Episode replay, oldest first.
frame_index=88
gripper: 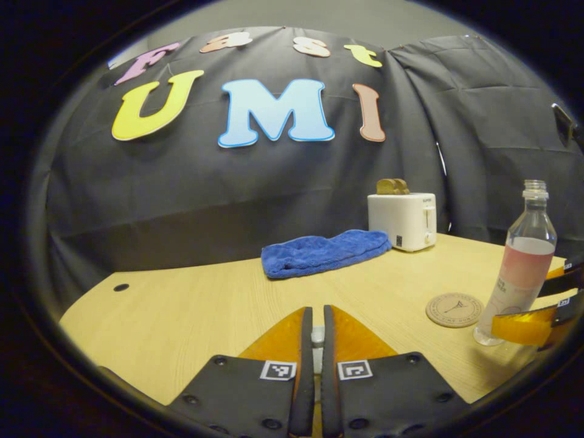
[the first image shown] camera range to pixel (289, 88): 559 millimetres
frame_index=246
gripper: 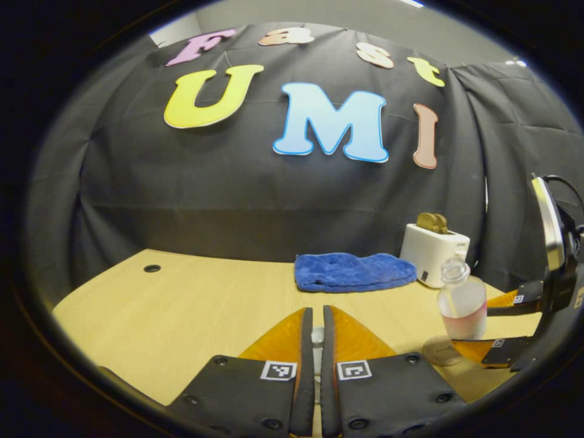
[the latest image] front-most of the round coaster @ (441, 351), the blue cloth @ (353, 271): The round coaster
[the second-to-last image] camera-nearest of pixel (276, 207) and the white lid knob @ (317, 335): The white lid knob @ (317, 335)
